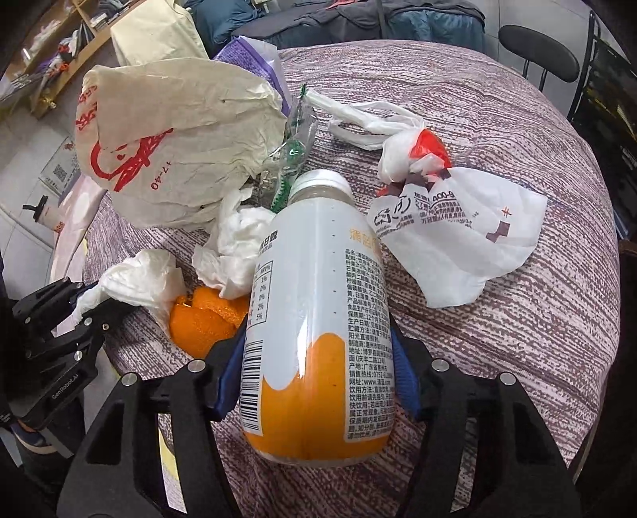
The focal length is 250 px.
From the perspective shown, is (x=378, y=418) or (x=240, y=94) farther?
(x=240, y=94)

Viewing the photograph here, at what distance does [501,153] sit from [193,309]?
0.192 metres

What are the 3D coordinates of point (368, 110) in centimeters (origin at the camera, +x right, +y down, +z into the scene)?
(3.5, -10.5, 15.0)

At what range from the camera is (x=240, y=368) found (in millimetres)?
82

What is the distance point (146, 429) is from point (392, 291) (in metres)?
0.122

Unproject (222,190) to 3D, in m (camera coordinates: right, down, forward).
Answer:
(-0.064, -0.045, 0.149)

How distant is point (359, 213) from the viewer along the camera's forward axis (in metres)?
0.106

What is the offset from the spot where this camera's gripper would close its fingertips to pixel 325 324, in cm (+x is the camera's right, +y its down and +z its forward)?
(0.1, -1.6, -5.5)

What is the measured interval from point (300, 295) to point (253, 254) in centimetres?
5.6

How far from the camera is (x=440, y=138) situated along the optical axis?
0.121 metres

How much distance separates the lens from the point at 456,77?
134 millimetres

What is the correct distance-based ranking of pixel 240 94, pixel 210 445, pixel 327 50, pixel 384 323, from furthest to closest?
pixel 327 50, pixel 240 94, pixel 384 323, pixel 210 445

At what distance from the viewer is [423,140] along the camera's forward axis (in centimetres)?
9.5

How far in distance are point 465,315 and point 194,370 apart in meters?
0.108

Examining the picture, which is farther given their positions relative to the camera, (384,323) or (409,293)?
(409,293)

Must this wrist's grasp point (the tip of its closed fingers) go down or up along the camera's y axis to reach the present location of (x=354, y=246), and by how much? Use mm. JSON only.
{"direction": "up", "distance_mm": 41}

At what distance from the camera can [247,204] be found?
14.6cm

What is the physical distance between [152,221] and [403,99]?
0.202 m

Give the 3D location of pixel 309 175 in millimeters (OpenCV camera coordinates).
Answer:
(-5, -43, 124)

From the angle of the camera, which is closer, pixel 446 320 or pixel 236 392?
pixel 236 392

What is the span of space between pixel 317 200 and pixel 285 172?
4.4cm

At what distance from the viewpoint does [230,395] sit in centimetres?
6.9

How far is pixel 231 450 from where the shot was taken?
9.5cm

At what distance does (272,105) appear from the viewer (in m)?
0.123

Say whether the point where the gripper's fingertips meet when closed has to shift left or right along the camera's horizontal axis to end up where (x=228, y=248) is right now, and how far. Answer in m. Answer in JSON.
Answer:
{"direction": "left", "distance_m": 0.053}

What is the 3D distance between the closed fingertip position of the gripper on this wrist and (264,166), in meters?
0.101

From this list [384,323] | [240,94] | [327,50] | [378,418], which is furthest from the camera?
[327,50]
